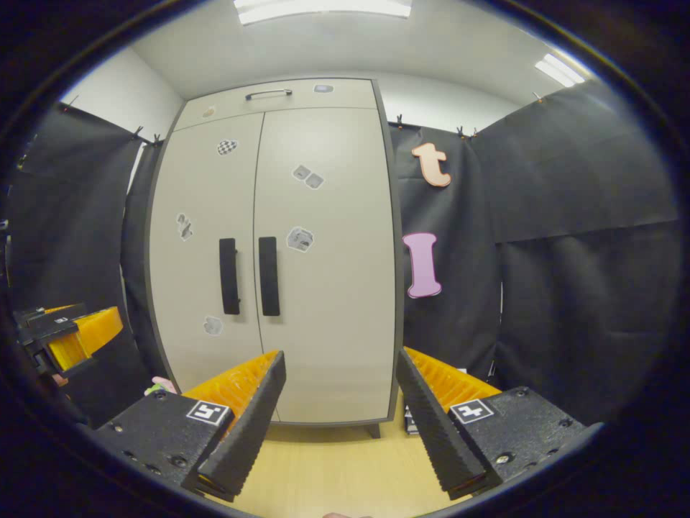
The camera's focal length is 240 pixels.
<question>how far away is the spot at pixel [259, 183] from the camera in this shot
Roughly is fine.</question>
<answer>Roughly 39 cm.</answer>
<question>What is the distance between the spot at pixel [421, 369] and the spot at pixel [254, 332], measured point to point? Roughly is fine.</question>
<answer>Roughly 36 cm.</answer>
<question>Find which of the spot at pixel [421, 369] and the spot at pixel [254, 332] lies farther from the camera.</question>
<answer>The spot at pixel [254, 332].</answer>
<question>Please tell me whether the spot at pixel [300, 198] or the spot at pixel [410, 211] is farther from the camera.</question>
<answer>The spot at pixel [410, 211].</answer>
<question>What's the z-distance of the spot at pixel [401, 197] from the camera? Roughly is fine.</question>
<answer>Roughly 96 cm.</answer>
